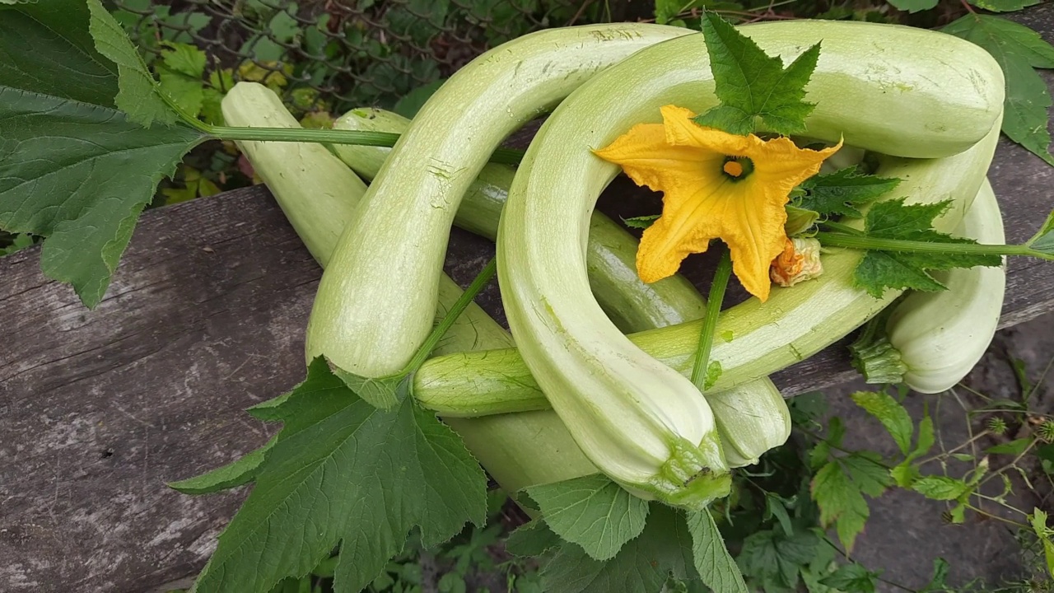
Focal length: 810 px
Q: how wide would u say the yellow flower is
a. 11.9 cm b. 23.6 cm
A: a. 11.9 cm
